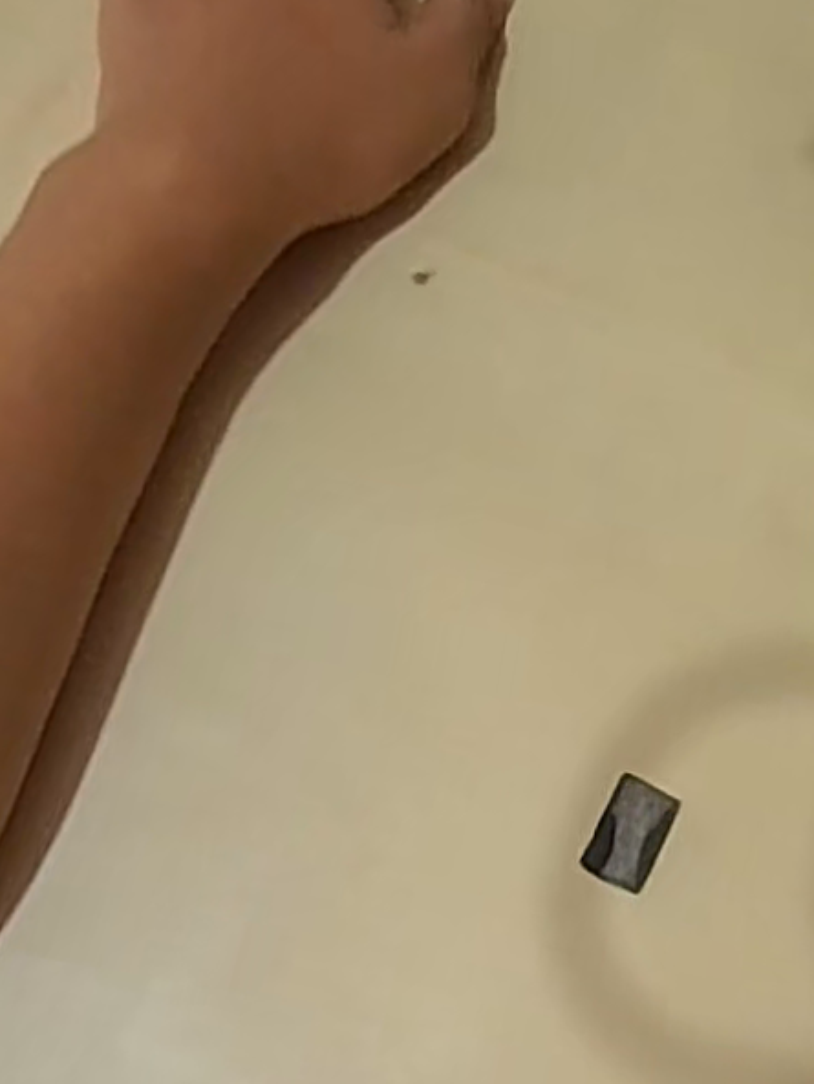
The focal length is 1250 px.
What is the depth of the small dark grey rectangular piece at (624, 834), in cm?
27.0
